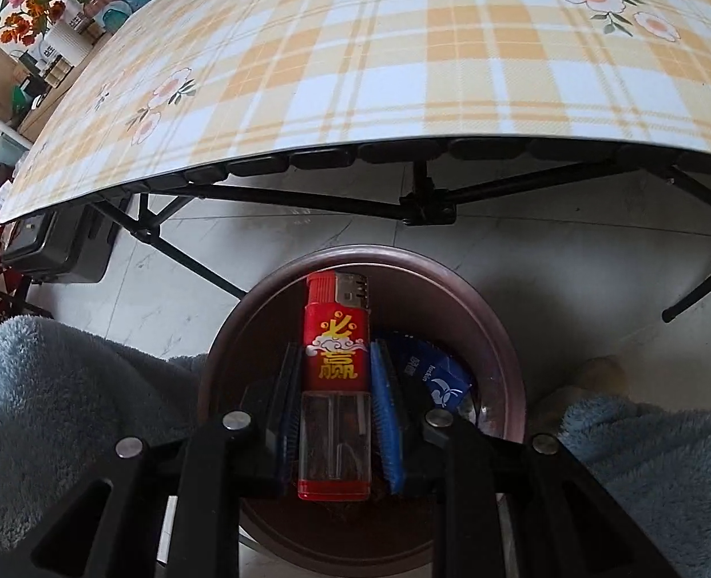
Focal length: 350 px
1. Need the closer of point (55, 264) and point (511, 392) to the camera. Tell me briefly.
Point (511, 392).
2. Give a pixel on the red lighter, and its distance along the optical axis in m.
(336, 353), 0.119 m
